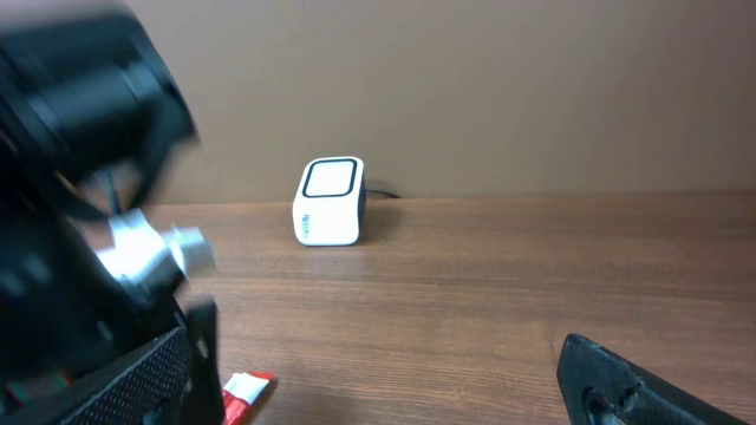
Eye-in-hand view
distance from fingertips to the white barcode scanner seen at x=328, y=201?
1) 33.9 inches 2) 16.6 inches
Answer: 2
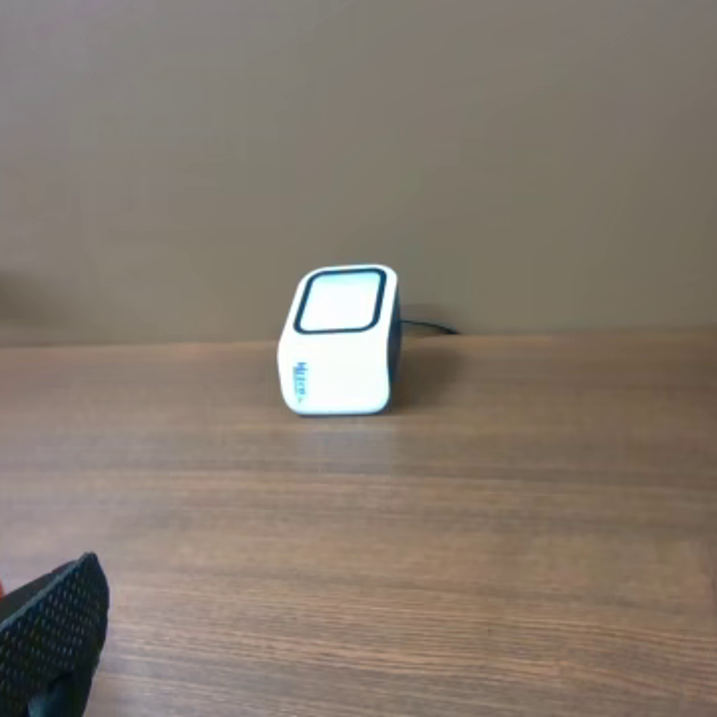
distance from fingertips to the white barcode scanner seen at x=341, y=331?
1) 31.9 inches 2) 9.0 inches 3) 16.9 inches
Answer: 3
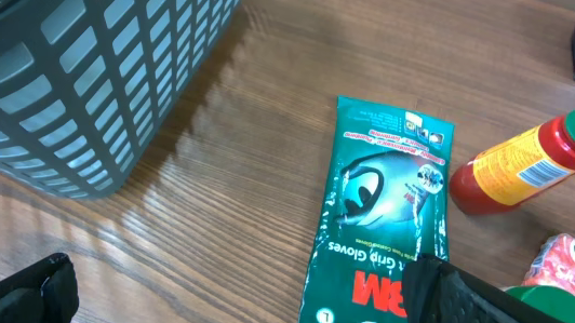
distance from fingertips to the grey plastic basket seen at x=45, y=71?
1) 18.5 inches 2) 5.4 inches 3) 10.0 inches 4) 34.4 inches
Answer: 2
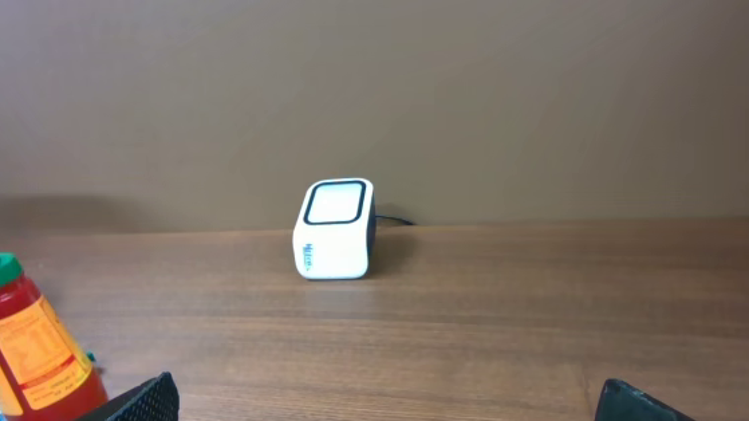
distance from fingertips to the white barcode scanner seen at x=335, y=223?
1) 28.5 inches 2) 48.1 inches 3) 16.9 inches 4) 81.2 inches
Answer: 3
